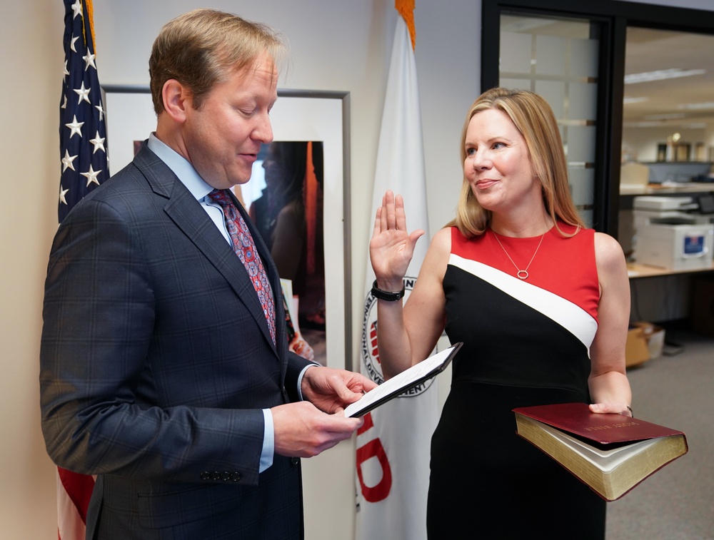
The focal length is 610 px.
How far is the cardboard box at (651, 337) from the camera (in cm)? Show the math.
Opposite edges: (640, 321), (656, 358)
Actual size ≈ 37.0 cm
Apparent size = √((656 - 640)² + (358 - 321)²) = 40 px
Depth = focal length × actual size / apparent size = 610 × 37.0 / 40 = 564.2 cm
